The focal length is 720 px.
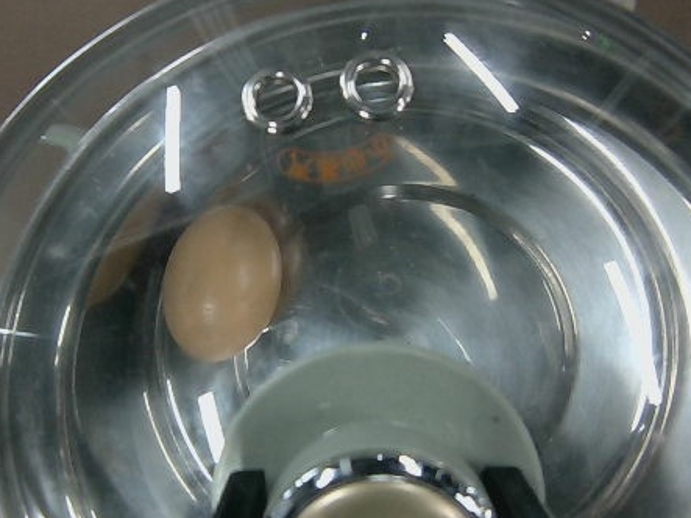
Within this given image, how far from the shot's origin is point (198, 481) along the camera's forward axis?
23.6 centimetres

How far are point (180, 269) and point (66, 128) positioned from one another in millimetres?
55

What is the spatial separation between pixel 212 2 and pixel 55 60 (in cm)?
16.4

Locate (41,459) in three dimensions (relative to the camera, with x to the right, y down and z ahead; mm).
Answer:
(-89, 58, 209)

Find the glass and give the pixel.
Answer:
(223, 283)

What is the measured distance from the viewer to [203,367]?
235 millimetres

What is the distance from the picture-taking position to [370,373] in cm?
16.4

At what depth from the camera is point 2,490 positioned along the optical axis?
0.201m

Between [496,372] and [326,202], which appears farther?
[496,372]

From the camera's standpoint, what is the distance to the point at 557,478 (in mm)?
245

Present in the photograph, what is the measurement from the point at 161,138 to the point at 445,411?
0.107 metres

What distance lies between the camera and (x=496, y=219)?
23.2 centimetres

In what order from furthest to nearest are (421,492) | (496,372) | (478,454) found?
(496,372) > (478,454) > (421,492)

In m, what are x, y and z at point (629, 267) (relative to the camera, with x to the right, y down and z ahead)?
(0.086, 0.003, 0.221)

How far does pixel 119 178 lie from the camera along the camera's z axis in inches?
7.87

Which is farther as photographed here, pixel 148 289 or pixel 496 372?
pixel 496 372

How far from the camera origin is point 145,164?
202 millimetres
